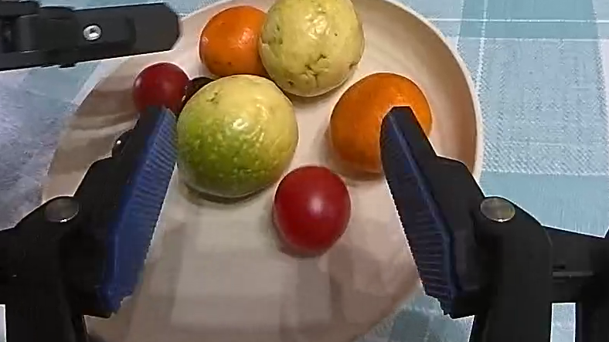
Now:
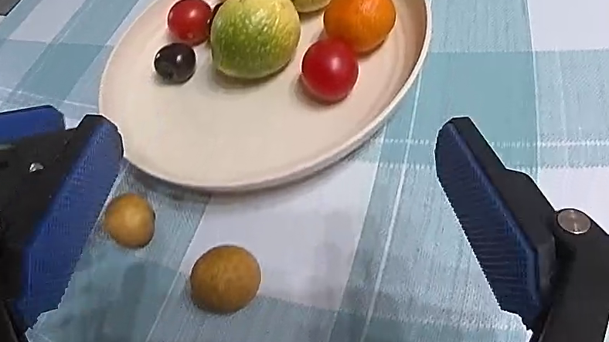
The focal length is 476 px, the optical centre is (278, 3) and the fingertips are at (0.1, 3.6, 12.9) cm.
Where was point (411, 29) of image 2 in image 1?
[451, 133]
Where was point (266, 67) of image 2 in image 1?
[246, 189]
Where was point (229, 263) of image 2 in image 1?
out of view
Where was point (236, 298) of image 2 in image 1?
out of view
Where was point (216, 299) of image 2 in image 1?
out of view
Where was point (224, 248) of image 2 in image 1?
out of view
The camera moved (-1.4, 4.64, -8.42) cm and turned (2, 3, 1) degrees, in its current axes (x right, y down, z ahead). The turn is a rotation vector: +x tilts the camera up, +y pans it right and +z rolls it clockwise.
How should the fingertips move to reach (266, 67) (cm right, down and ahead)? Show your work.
In image 1: (246, 189)
Lens distortion: small
Without the rotation = (246, 189) rotated by (-2, -3, -1) degrees = (224, 210)
Parallax in y = 210 - 67 = 143 px
Pixels from centre = 210 - 3 = 207 px
Depth = (focal length · move down - pixels from centre · move ahead) / parallax = (476 · 4.64 - 207 · (-8.42)) / 143 = (2208.64 - (-1742.94)) / 143 = 3951.58 / 143 = 27.6 cm
Right of the camera = (x - centre x) · depth / focal length = (266 - 278) · 27.6 / 476 = -0.7 cm
Down from the camera = (y - centre y) · depth / focal length = (67 - 3) · 27.6 / 476 = 3.7 cm
From the fingertips = (right, down, depth) - fingertips = (-0.7, 3.7, 27.6) - (0.1, 3.6, 12.9) = (-0.8, 0.1, 14.7) cm
If I closed now, would that point be between the fingertips? no
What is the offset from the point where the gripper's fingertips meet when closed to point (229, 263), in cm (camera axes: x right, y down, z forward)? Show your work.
In image 1: out of view, so can't triangulate
Estimated depth ≈ 17.2 cm
Right of the camera ≈ -2.0 cm
Down from the camera ≈ 10.6 cm
From the fingertips = (right, down, depth) - fingertips = (-2.0, 10.6, 17.2) - (0.1, 3.6, 12.9) = (-2.1, 7.0, 4.3) cm
If I closed now, would that point be between the fingertips? no
